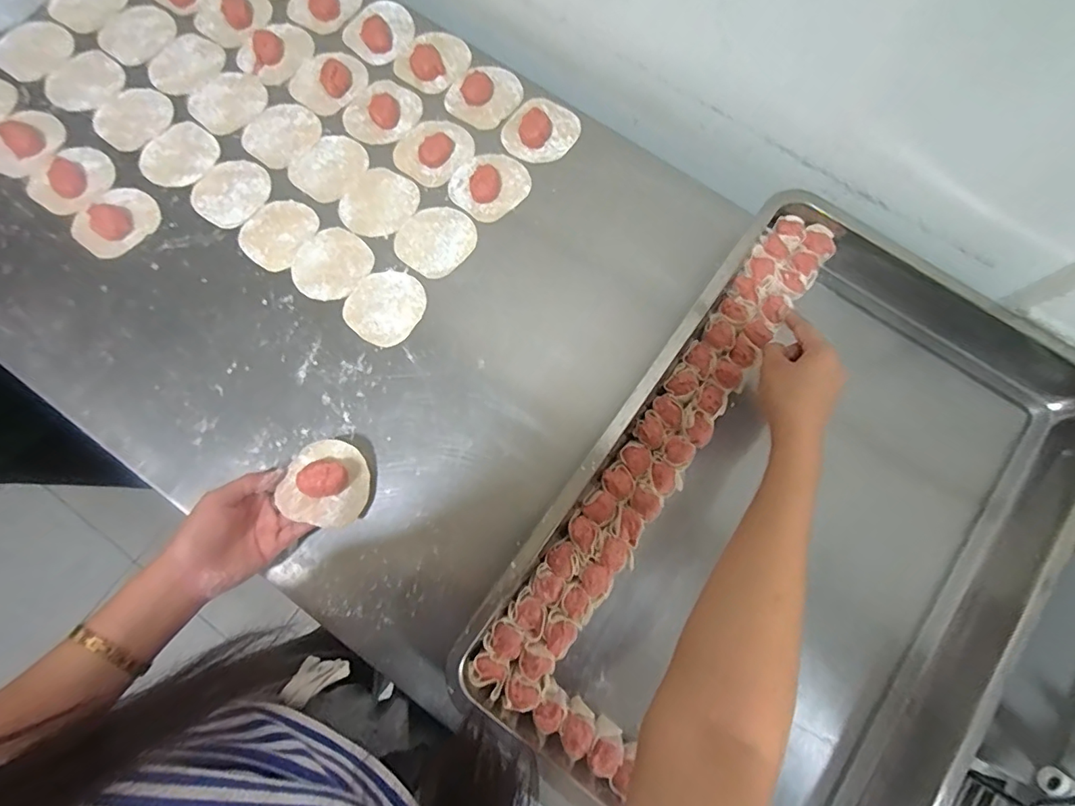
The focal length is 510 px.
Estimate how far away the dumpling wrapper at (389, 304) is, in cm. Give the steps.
Edges: (413, 276), (361, 338)
True size ≈ 8.6 cm
Size in the image = sqrt((413 - 361)^2 + (338 - 276)^2) = 81 px
Distance = focal length * true size / size in the image = 510 * 8.6 / 81 = 54.1 cm
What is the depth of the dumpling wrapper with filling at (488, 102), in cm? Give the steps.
Edges: (510, 72), (461, 121)
True size ≈ 8.3 cm
Size in the image = sqrt((510 - 461)^2 + (121 - 72)^2) = 69 px
Distance = focal length * true size / size in the image = 510 * 8.3 / 69 = 61.3 cm
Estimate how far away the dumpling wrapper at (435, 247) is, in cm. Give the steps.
Edges: (463, 213), (409, 267)
True size ≈ 8.5 cm
Size in the image = sqrt((463 - 409)^2 + (267 - 213)^2) = 76 px
Distance = focal length * true size / size in the image = 510 * 8.5 / 76 = 57.0 cm
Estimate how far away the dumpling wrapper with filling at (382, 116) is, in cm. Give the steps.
Edges: (357, 139), (408, 89)
True size ≈ 8.4 cm
Size in the image = sqrt((408 - 357)^2 + (139 - 89)^2) = 71 px
Distance = focal length * true size / size in the image = 510 * 8.4 / 71 = 60.3 cm
